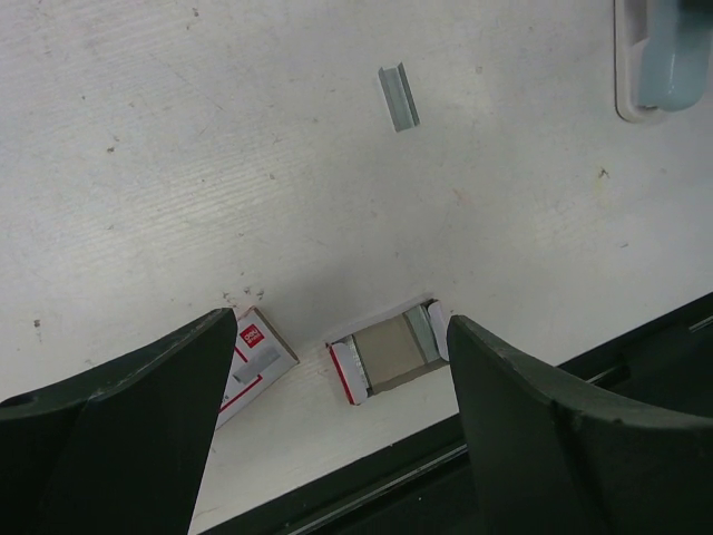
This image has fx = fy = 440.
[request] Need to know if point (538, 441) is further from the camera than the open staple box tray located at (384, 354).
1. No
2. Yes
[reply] 1. No
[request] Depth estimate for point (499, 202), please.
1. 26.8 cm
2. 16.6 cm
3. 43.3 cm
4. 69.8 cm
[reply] 1. 26.8 cm
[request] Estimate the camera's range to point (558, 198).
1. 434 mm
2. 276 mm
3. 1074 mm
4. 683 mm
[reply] 2. 276 mm
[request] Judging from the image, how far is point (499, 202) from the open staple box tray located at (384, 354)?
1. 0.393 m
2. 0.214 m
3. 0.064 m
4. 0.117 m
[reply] 4. 0.117 m
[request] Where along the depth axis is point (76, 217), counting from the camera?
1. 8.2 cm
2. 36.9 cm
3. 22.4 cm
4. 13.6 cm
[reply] 3. 22.4 cm
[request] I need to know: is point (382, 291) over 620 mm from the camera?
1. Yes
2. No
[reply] 2. No
